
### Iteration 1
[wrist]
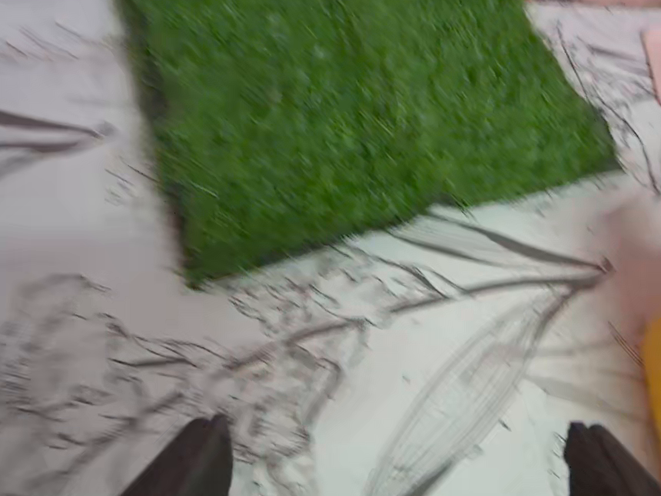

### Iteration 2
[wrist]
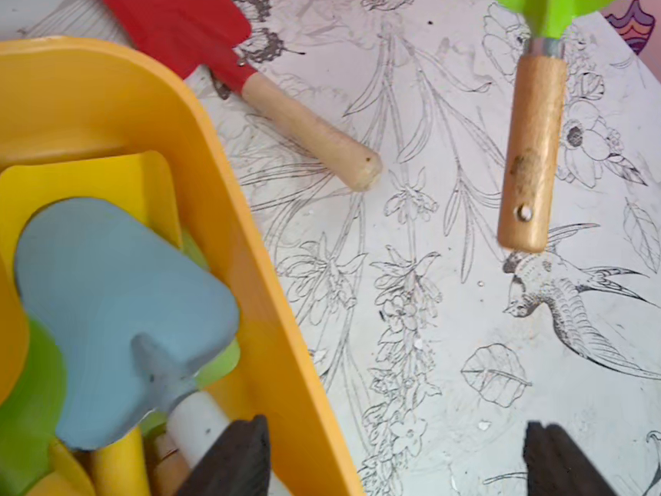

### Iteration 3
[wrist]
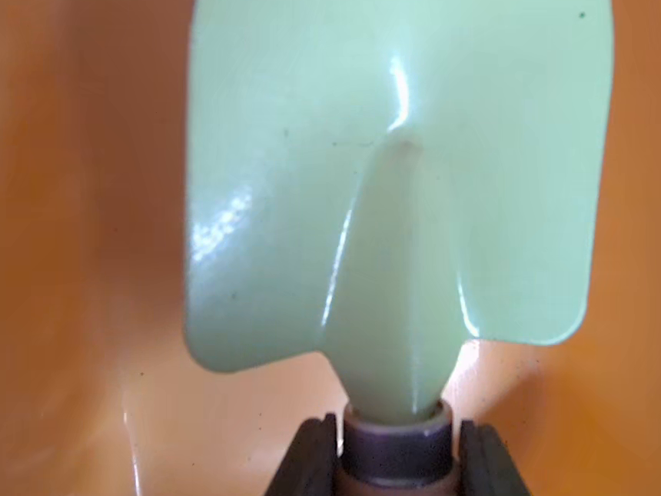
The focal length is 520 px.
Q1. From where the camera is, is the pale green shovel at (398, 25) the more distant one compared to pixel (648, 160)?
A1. no

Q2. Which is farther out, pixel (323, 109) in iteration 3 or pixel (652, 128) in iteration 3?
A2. pixel (652, 128) in iteration 3

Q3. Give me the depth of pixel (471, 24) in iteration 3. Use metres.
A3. 0.070 m

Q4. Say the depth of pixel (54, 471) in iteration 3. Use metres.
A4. 0.140 m

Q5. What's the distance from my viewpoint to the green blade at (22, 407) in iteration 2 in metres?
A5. 0.202 m

